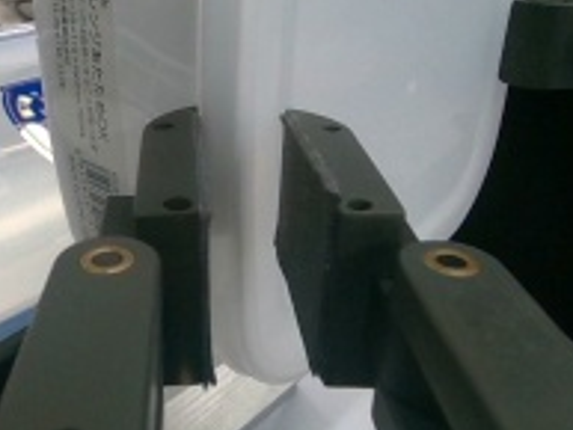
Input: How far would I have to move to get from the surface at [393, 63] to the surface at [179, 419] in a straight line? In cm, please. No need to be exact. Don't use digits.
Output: Thirty-three centimetres
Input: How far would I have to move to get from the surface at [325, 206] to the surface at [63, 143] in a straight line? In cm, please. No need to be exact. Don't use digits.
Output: Eleven centimetres
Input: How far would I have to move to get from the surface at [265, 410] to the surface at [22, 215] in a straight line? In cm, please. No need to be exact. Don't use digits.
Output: Thirty-three centimetres
